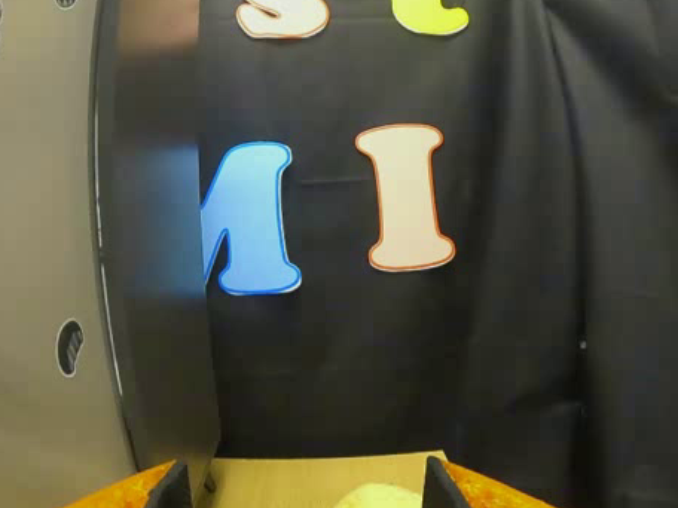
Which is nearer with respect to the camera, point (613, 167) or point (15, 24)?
point (15, 24)

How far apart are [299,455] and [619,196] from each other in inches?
31.58

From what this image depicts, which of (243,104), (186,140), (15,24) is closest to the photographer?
(15,24)

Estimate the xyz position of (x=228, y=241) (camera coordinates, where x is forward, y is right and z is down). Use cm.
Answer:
(82.2, -19.5, -2.6)

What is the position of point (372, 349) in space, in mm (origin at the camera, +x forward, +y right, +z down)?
(857, 63, 200)

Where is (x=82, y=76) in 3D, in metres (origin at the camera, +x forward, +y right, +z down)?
(0.304, -0.194, -0.159)

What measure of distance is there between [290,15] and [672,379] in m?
1.023

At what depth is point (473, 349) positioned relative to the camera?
0.871 meters

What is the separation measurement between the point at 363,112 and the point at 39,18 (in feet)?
2.202

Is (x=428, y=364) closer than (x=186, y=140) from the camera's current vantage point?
No

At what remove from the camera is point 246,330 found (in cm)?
83.5

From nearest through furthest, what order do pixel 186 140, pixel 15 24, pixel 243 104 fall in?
pixel 15 24 → pixel 186 140 → pixel 243 104

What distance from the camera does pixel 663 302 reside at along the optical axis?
0.639 metres

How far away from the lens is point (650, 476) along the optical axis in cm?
60.7

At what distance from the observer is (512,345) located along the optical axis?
0.841m

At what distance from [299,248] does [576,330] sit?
53.8 centimetres

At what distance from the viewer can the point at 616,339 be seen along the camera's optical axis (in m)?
0.702

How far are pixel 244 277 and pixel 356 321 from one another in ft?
0.726

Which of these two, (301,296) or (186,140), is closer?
(186,140)

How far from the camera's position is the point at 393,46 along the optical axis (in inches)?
33.37

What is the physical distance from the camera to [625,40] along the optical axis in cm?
65.3

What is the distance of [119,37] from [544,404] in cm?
94.5

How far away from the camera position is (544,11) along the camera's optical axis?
2.620ft
